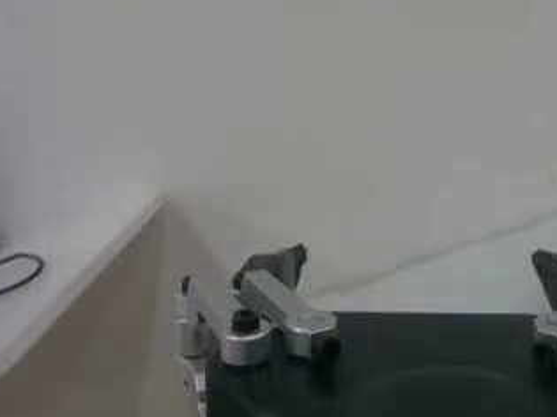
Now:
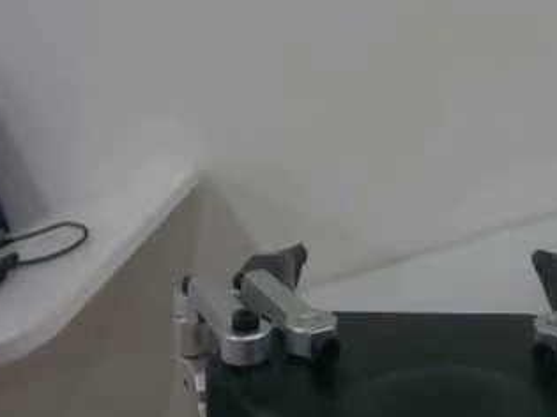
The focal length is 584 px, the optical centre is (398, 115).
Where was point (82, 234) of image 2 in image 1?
[37, 265]
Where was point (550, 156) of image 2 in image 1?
[514, 170]
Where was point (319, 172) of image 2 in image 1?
[284, 193]
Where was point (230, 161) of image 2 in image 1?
[193, 185]
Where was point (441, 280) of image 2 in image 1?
[408, 298]
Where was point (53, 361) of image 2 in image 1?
[11, 397]
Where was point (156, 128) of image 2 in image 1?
[116, 153]
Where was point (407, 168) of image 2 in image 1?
[372, 187]
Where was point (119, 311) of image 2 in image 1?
[80, 342]
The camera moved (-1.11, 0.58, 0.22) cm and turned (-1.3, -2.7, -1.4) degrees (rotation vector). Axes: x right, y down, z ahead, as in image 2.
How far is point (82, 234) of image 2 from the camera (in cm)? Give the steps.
Match in image 1: (37, 265)
Lens distortion: small
Corrected for the turn = (37, 265) rotated by (1.3, 2.7, 1.4) degrees = (73, 239)
Parallax in x = 73 - 82 = -9 px, too small to triangulate
Depth ~ 61.4 cm
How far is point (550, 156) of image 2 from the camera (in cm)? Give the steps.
Match in image 1: (514, 170)
Lens distortion: small
Corrected for the turn = (514, 170) rotated by (1.3, 2.7, 1.4) degrees = (541, 160)
Parallax in x = 541 - 550 = -9 px, too small to triangulate
Depth ~ 73.0 cm
